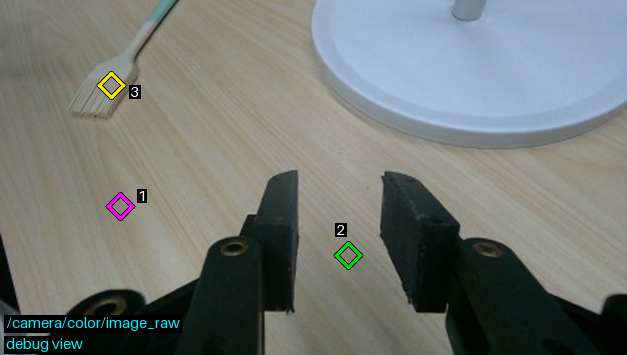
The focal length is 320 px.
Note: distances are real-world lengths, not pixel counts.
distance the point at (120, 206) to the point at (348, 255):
12.5cm
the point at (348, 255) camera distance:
14.7cm
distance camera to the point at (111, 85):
21.8cm
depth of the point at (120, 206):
17.3cm
